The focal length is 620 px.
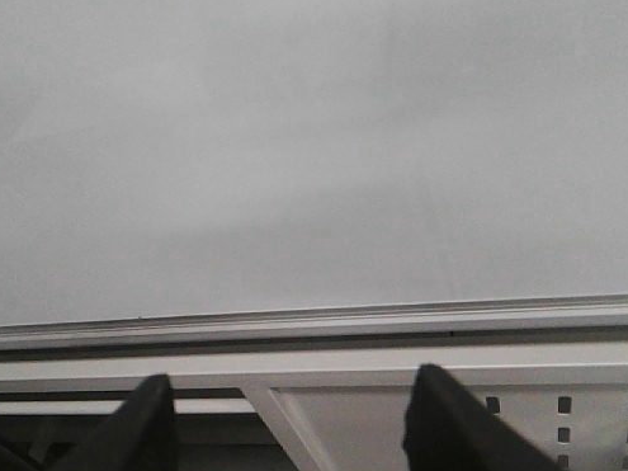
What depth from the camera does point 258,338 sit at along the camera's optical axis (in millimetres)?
338

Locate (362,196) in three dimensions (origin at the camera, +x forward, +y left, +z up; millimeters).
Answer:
(257, -20, 16)

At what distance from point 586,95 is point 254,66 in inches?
4.44

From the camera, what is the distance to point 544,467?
8.0cm

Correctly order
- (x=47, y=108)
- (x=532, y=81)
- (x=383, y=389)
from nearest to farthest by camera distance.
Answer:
(x=532, y=81)
(x=47, y=108)
(x=383, y=389)

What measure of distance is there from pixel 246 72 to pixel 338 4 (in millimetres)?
41

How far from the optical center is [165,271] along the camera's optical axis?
31.0cm

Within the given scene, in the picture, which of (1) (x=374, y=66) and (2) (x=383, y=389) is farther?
(2) (x=383, y=389)

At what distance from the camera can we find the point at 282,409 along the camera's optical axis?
406 mm

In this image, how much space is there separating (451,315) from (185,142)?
14.9 centimetres

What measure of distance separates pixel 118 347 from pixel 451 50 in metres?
0.287

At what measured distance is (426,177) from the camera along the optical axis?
0.246 m

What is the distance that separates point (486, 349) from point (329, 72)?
18.9cm

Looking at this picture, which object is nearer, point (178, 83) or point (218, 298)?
point (178, 83)

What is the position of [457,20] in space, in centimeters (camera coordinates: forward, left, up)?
(19.9, -4.5, 6.7)

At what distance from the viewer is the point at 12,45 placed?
221mm

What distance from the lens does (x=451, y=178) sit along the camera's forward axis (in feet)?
0.804

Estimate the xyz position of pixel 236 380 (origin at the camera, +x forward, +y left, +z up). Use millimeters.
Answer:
(381, 48, -89)

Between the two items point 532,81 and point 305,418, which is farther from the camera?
point 305,418

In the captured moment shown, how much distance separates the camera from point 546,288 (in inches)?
11.36

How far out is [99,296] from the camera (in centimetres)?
33.4

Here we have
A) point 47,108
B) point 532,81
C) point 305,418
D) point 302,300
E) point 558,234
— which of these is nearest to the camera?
point 532,81

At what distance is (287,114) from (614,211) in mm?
134
